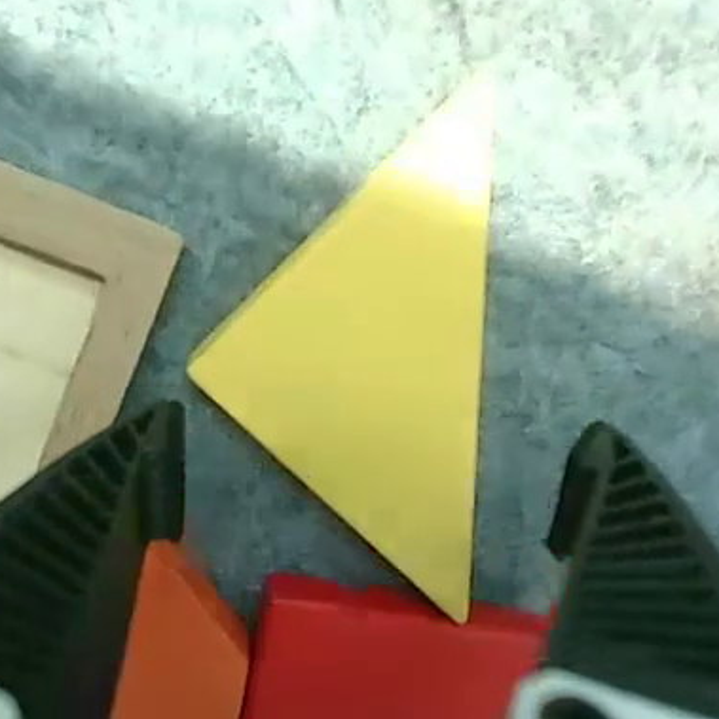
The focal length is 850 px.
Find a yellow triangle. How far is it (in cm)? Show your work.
Pixel: (350, 361)
Edge pixels: (209, 337), (480, 351)
Size in the image = √((480 - 209)² + (351 - 337)²) = 271 px
Actual size ≈ 4.4 cm
Distance from the camera = focal length × actual size / size in the image = 850 × 4.4 / 271 = 13.8 cm
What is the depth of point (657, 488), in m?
0.100
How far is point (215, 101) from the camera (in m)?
0.136
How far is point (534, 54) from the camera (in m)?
0.134
